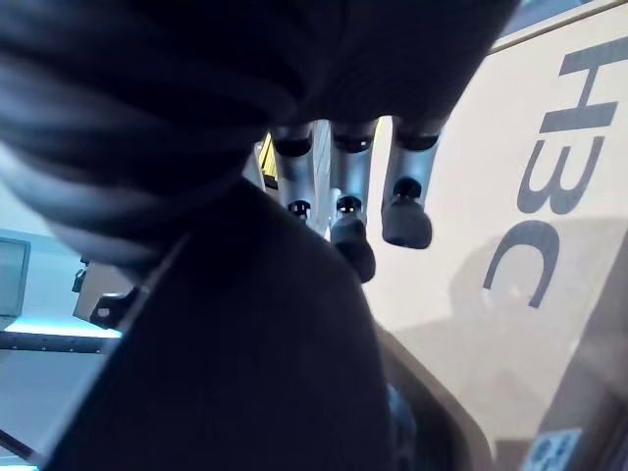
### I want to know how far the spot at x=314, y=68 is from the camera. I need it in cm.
Roughly 6.4 cm.

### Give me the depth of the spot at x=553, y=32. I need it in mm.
Looks like 216 mm.

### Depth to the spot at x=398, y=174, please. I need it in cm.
I'd estimate 12.6 cm.

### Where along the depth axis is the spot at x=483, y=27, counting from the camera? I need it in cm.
6.5 cm, roughly.

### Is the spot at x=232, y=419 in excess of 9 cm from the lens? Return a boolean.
False

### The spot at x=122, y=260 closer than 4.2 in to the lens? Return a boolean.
True

